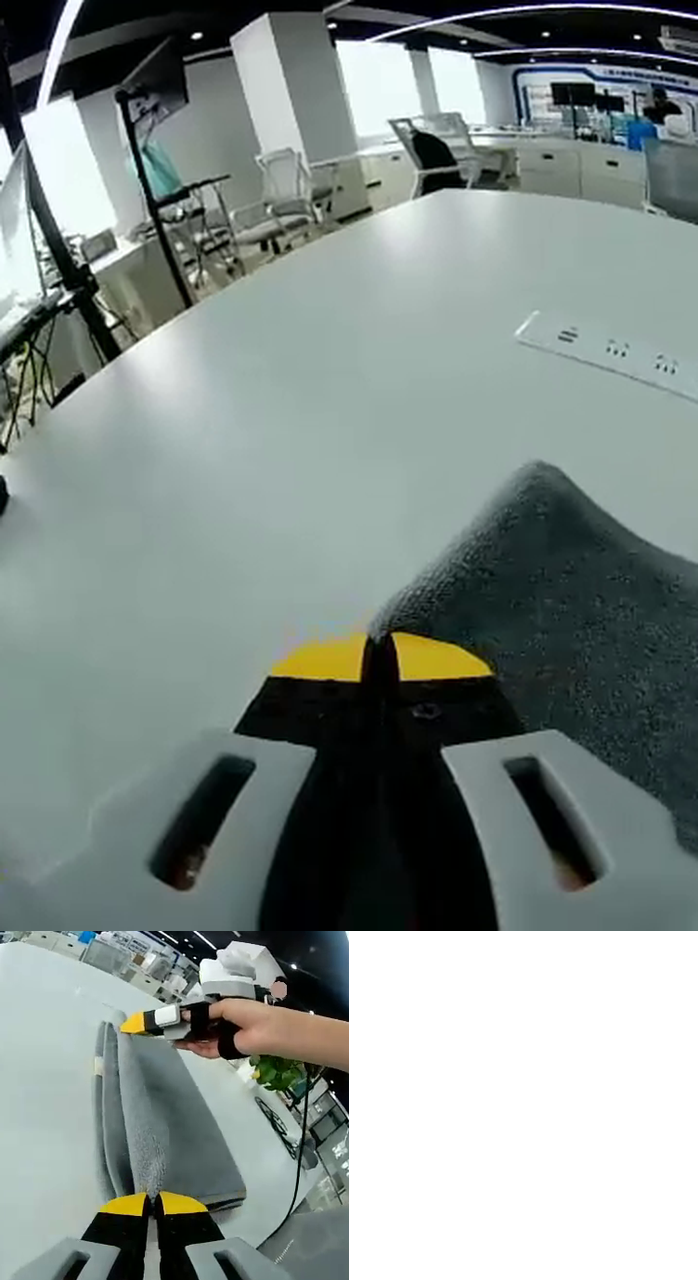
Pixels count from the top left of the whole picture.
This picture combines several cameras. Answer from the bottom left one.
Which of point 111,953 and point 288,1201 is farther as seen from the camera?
point 111,953

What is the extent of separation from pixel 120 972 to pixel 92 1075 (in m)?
2.511

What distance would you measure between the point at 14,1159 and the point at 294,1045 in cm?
26.4

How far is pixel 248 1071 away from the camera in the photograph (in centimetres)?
85.2

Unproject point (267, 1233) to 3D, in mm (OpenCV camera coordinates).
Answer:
(152, 200, 238)

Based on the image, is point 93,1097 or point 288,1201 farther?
point 288,1201

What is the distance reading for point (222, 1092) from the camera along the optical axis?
53.4 cm

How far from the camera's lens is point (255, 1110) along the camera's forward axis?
2.167 ft

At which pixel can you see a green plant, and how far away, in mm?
(279, 1071), 736 mm

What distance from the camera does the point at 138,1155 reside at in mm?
134

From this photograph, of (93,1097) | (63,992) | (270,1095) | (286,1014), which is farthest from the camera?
(270,1095)

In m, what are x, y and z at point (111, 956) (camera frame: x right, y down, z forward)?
(-0.726, -1.820, 1.808)

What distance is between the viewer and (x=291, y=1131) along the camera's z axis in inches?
38.38

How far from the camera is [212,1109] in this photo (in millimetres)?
399

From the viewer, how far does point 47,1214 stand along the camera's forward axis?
9.9cm

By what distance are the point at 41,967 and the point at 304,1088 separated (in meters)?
2.283

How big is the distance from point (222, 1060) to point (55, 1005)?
0.739 metres

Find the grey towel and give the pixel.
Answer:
(148, 1120)

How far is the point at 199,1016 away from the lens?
21.2 cm

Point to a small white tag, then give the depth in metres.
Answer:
[98,1065], 0.245 metres
